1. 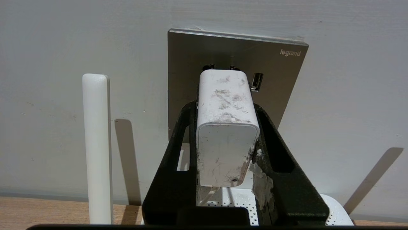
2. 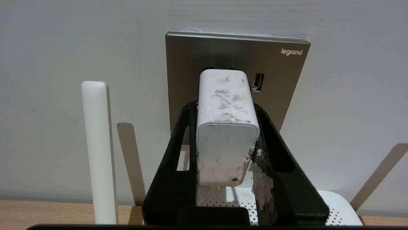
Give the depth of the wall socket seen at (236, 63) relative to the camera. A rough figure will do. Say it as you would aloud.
thirteen centimetres
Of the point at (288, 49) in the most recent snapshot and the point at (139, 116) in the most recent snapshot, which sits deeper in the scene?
the point at (139, 116) in the most recent snapshot
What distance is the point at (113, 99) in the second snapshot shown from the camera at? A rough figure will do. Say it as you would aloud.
sixteen centimetres
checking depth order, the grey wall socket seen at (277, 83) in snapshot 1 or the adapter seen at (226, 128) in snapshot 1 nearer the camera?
the adapter
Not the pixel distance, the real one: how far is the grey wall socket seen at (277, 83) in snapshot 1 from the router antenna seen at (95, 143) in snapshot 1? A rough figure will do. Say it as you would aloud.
twelve centimetres
